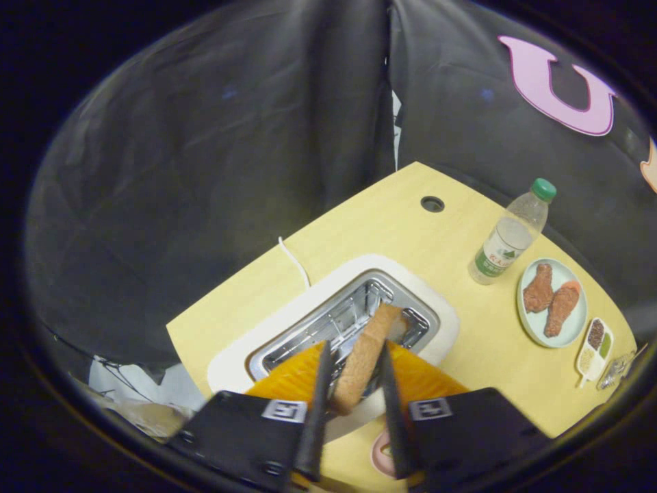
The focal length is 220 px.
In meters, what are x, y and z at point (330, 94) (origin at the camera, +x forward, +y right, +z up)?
(0.439, -0.014, 0.439)

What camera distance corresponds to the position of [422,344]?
141 millimetres

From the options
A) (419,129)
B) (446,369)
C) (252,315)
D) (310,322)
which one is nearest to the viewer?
(310,322)

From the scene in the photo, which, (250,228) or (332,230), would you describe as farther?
(250,228)

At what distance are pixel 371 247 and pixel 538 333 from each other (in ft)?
1.237

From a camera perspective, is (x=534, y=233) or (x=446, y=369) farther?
(x=446, y=369)

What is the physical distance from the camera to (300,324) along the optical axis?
0.553 ft

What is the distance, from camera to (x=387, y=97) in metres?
0.501

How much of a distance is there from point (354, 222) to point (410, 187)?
197mm

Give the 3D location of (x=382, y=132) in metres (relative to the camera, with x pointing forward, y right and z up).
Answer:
(0.603, 0.154, 0.412)

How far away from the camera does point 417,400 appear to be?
6.3 cm

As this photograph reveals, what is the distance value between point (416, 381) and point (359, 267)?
12.7 cm

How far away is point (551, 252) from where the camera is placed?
32.8 cm

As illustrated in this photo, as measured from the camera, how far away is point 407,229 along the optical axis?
1.408ft

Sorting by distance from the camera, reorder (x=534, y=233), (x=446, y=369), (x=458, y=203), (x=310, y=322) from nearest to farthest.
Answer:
1. (x=310, y=322)
2. (x=534, y=233)
3. (x=446, y=369)
4. (x=458, y=203)

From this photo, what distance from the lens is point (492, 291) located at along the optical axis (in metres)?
0.313

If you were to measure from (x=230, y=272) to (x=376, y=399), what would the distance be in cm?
62.7

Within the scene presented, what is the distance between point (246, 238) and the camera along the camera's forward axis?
1.998ft

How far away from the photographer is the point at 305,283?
1.237ft

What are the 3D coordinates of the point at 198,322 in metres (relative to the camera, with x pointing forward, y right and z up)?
(0.347, -0.249, -0.157)

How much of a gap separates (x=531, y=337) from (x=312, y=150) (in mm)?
688

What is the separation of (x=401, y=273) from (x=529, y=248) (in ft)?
1.355

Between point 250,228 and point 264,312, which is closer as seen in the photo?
point 264,312
